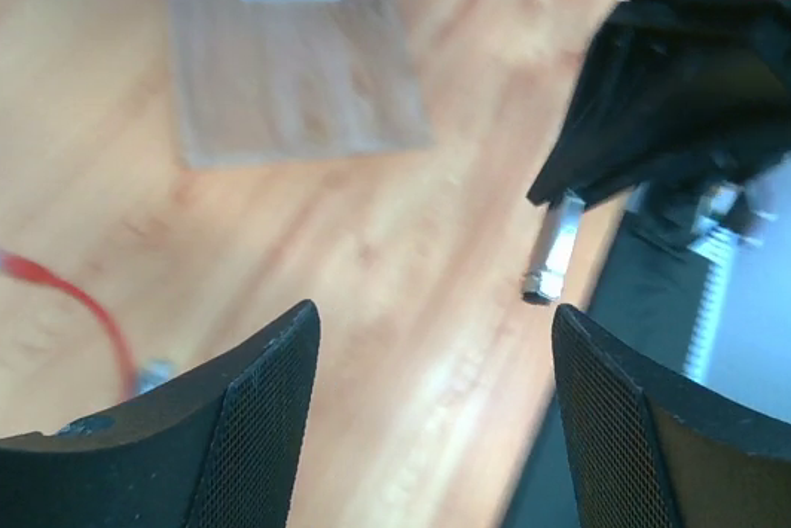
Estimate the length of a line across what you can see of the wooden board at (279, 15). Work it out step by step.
Actual span ≈ 21.9 cm
Edges: (173, 28), (394, 3)
Apparent span = √((394 − 173)² + (28 − 3)²) = 222 px
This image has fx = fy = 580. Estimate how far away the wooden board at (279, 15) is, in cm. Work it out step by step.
Depth = focal length × actual span ÷ apparent span = 580 × 21.9 ÷ 222 = 57.2 cm
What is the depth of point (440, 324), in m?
0.510
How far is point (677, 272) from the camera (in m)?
0.600
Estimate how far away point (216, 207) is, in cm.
48.8
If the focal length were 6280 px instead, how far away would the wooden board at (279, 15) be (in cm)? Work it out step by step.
Depth = focal length × actual span ÷ apparent span = 6280 × 21.9 ÷ 222 = 619.5 cm
